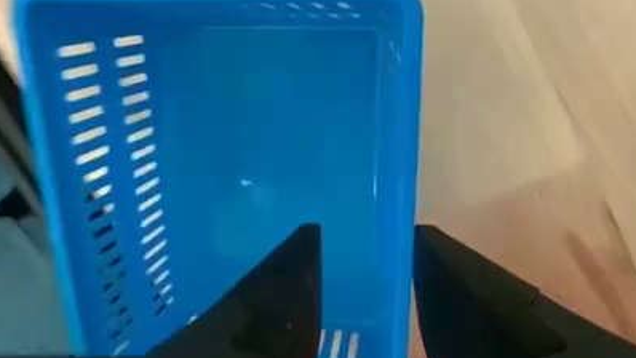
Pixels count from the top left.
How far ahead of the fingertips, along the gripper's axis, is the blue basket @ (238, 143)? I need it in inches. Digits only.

3.8

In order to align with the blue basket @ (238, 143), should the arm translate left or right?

left

